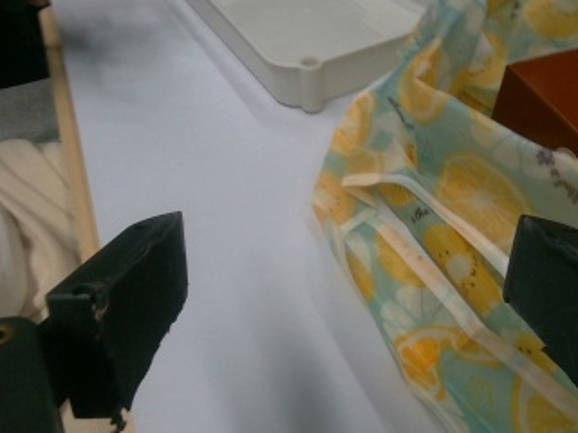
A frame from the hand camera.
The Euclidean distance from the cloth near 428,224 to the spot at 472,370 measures 0.067 m.
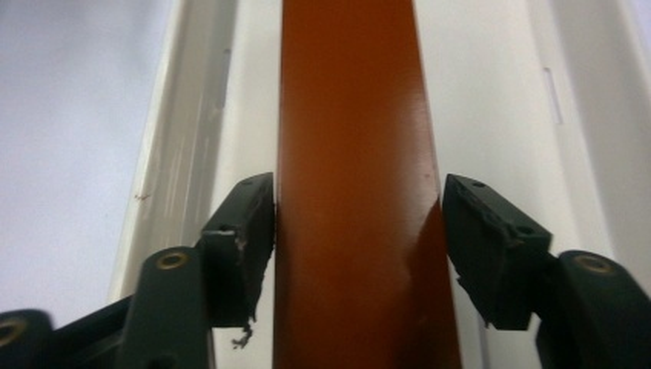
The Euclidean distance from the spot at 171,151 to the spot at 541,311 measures 0.128 m.
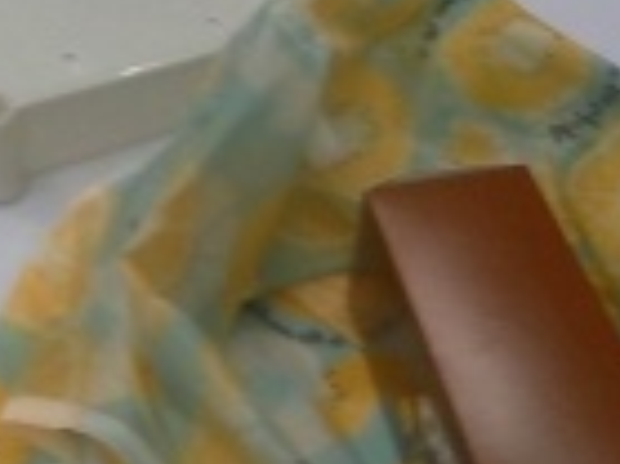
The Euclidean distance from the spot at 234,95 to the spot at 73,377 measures 0.083 m.
